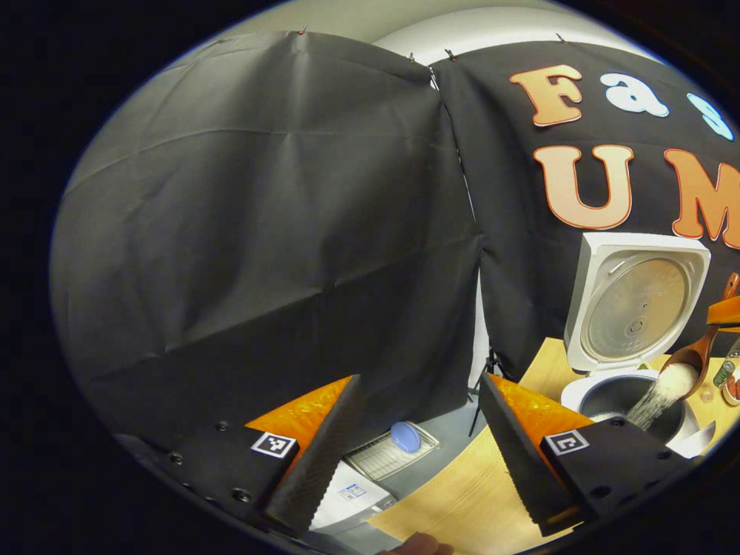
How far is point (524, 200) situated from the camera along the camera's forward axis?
0.700m

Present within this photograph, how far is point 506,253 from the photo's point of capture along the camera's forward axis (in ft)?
2.645

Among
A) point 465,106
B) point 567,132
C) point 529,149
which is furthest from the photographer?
point 465,106

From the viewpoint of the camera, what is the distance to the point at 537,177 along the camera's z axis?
61.7cm

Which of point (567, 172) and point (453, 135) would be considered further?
point (453, 135)

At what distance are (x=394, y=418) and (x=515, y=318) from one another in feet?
2.318

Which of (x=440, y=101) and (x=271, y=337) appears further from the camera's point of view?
(x=440, y=101)

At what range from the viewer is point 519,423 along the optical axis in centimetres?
7.2

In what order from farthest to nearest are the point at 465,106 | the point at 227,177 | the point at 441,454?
the point at 441,454 → the point at 465,106 → the point at 227,177

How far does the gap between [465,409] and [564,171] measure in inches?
58.18

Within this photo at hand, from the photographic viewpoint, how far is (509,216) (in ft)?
2.488

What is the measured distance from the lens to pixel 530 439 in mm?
58

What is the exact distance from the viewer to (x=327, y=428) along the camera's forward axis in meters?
0.087

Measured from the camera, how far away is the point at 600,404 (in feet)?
0.672

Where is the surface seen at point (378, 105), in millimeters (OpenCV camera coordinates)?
(-10, -599, 586)

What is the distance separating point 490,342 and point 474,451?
2.440ft

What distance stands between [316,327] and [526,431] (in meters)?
0.478

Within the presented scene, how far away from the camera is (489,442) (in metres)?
0.325

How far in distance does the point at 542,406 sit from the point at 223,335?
1.550ft

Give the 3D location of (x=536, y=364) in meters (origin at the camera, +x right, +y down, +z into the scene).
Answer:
(0.439, 0.276, 0.512)

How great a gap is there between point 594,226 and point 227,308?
956 millimetres

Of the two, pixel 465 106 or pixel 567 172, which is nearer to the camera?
pixel 567 172

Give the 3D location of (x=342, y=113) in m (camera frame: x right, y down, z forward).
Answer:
(-0.101, -0.491, 0.519)
